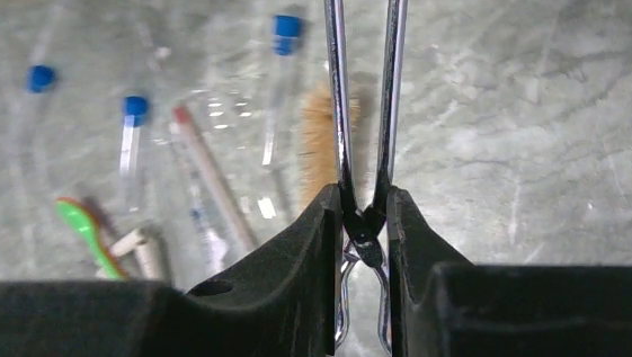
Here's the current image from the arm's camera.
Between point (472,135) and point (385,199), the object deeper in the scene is point (472,135).
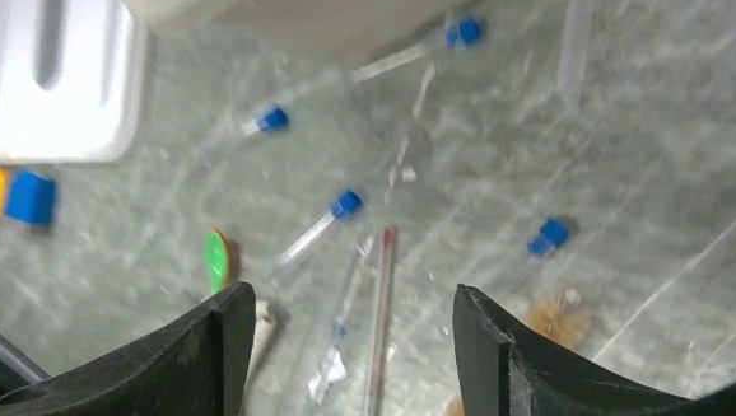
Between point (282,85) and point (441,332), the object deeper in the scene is point (282,85).
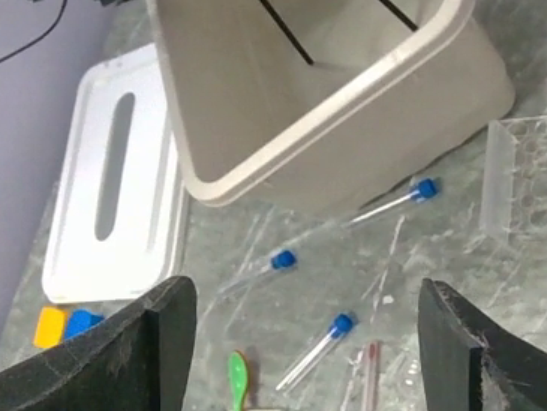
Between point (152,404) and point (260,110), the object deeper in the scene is point (260,110).
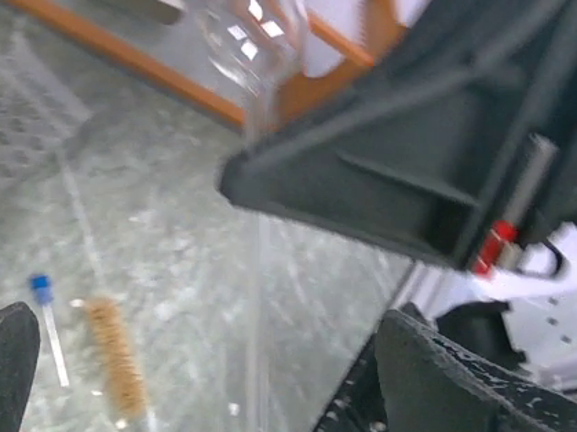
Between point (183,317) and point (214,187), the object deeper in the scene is point (214,187).
